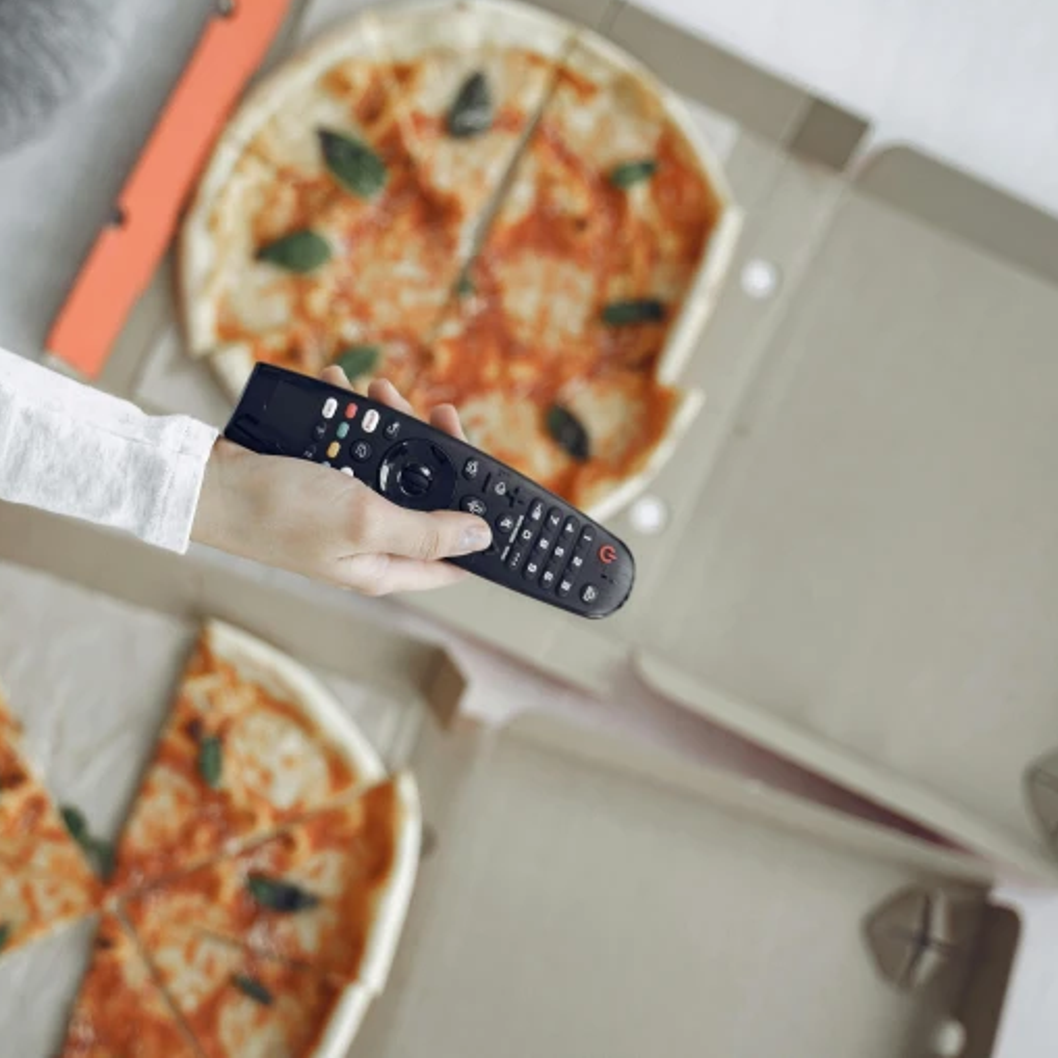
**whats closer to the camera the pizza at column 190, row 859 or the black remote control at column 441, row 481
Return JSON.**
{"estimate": "black remote control"}

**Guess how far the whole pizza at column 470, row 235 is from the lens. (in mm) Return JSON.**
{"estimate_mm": 923}

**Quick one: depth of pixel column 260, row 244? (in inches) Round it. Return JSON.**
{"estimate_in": 36}

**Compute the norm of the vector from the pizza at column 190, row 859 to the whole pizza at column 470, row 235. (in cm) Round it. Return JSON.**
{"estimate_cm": 38}

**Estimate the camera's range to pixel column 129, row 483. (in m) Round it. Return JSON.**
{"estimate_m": 0.62}

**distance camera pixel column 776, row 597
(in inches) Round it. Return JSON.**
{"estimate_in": 36}

